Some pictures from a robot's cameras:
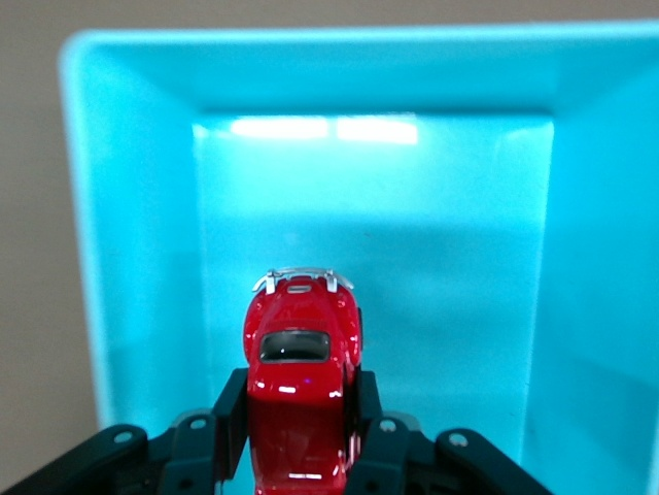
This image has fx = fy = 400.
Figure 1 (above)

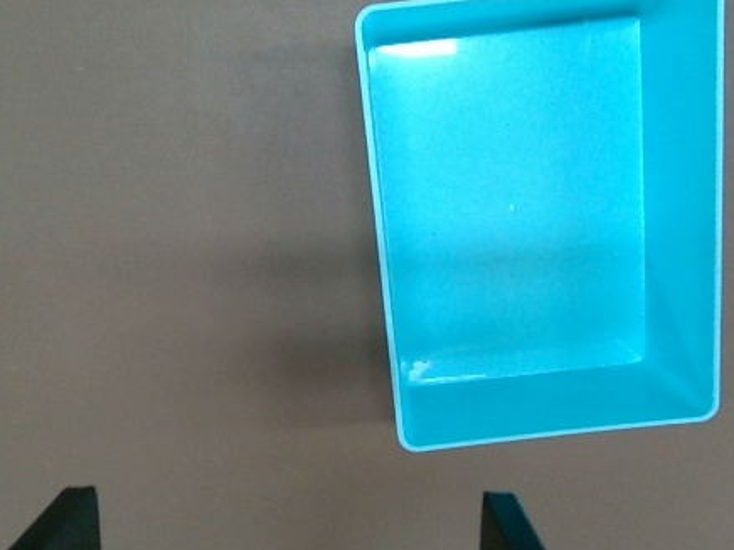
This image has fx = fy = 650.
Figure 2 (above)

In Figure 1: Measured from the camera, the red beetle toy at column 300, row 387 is 12.8 centimeters away.
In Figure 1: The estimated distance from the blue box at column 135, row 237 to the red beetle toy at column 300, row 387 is 11.8 centimeters.
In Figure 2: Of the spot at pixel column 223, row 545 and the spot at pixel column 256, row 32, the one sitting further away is the spot at pixel column 223, row 545.
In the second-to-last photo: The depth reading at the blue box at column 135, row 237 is 19.2 centimeters.
